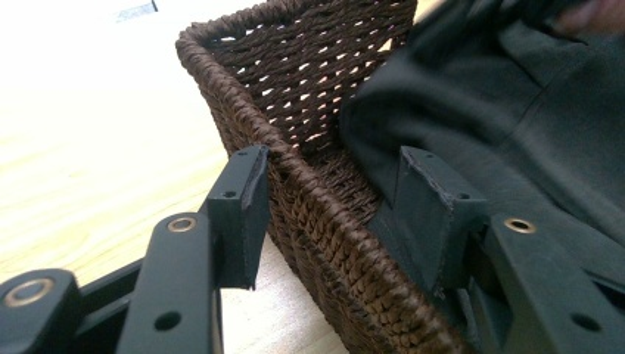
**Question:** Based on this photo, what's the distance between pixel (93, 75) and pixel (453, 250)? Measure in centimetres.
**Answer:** approx. 37.0 centimetres

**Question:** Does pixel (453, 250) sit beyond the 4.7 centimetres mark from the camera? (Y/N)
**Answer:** Y

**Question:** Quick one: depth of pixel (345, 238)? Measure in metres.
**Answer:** approx. 0.091 metres

